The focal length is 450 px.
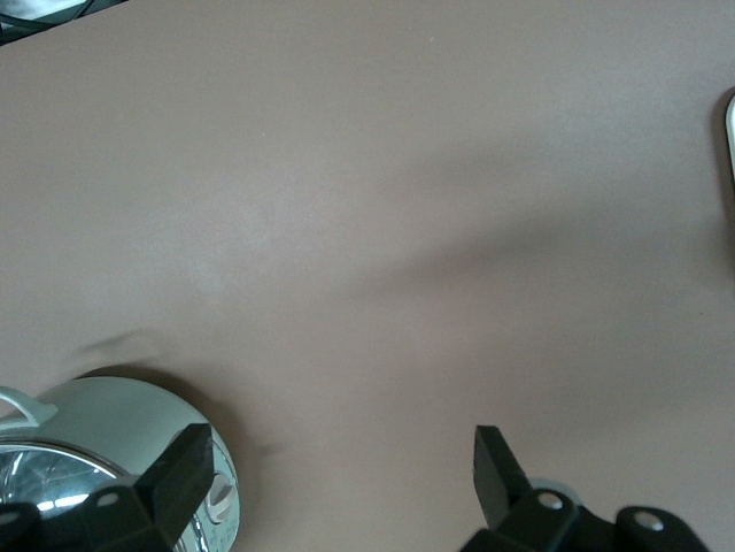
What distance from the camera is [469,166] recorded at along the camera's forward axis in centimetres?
42.1

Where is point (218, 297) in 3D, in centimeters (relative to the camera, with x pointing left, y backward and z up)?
(15.3, -44.8, -1.6)

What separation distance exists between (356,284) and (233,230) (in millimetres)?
132

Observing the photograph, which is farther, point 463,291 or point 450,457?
point 450,457

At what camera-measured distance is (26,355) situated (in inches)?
18.15

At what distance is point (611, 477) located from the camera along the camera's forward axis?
0.470m

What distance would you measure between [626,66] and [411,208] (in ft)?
0.767

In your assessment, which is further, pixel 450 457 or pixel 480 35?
pixel 450 457

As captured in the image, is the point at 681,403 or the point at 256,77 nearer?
the point at 256,77

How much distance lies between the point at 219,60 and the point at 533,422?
1.548 ft

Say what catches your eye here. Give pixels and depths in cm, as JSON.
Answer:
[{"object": "metal lid", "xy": [105, 460], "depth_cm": 33.2}]

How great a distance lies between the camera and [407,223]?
432 mm

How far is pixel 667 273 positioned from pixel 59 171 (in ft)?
1.980

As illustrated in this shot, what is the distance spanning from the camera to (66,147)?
0.426 meters

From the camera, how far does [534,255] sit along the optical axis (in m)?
0.434

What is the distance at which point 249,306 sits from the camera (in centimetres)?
44.9

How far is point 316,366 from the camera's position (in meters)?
0.457

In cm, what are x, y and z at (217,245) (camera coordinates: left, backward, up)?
(15.2, -43.9, 3.5)
